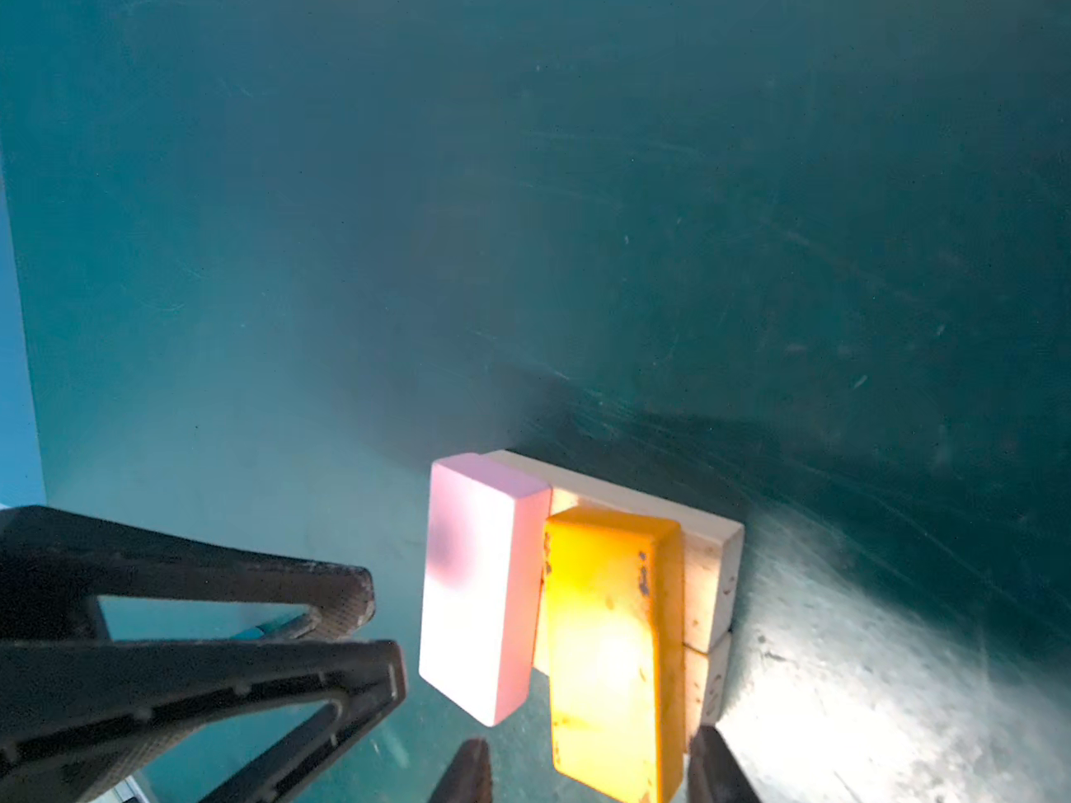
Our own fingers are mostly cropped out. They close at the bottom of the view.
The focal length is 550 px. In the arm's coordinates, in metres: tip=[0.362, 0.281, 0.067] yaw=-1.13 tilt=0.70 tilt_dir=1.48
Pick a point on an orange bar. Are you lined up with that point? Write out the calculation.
Orange bar: pixel (615, 557)
Going straight down, the gripper lands at: (636, 697)
Gap right in the image ≈ -0.005 m
Gap up in the image ≈ 0.028 m
Image right, in the arm's axes = (cos(yaw), sin(yaw)) = (cos(-1.13), sin(-1.13)) = (0.427, -0.904)
Image up, in the arm's axes = (-sin(yaw), cos(yaw)) = (0.904, 0.427)
Move = gap right · image right + gap up · image up = -0.005 · (0.427, -0.904) + 0.028 · (0.904, 0.427) = (0.023, 0.016) m
Goal = tip + move = (0.362, 0.281) + (0.023, 0.016) = (0.385, 0.297) m
Distance to move = √(0.023² + 0.016²) = 0.028 m
Lined up (within 0.02 m)? 0.028 ≥ 0.02, so no
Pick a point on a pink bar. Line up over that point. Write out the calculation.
Pink bar: pixel (489, 502)
Going straight down, the gripper lands at: (636, 697)
Gap right in the image ≈ -0.040 m
Gap up in the image ≈ 0.033 m
Image right, in the arm's axes = (cos(yaw), sin(yaw)) = (cos(-1.13), sin(-1.13)) = (0.427, -0.904)
Image up, in the arm's axes = (-sin(yaw), cos(yaw)) = (0.904, 0.427)
Move = gap right · image right + gap up · image up = -0.040 · (0.427, -0.904) + 0.033 · (0.904, 0.427) = (0.013, 0.050) m
Goal = tip + move = (0.362, 0.281) + (0.013, 0.050) = (0.375, 0.331) m
Distance to move = √(0.013² + 0.050²) = 0.052 m
Lined up already (within 0.02 m)? 0.052 ≥ 0.02, so no
